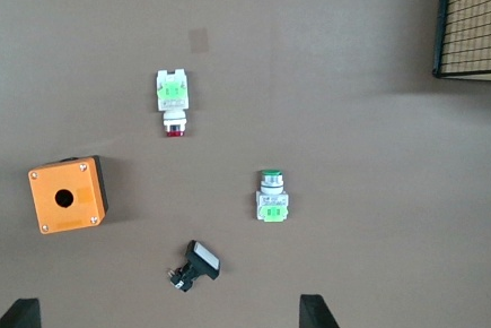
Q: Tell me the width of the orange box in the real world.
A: Maybe 0.081 m.
